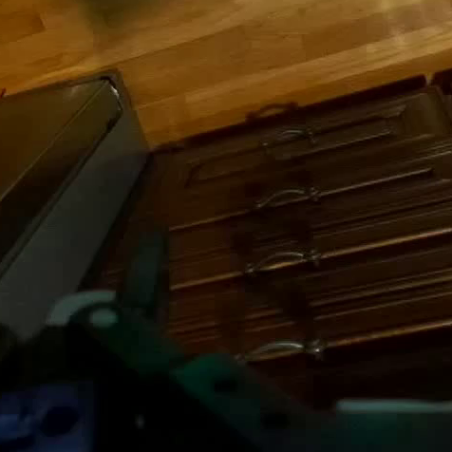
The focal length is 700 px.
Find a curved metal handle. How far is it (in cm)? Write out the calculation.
Pixel: (284, 257)
Edge pixels: (245, 266), (320, 254)
Apparent size = √((320 - 245)² + (266 - 254)²) = 76 px
Actual size ≈ 9.2 cm
Depth = focal length × actual size / apparent size = 700 × 9.2 / 76 = 84.7 cm
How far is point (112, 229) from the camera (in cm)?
112.5
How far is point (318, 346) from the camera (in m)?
0.660
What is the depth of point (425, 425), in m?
0.094
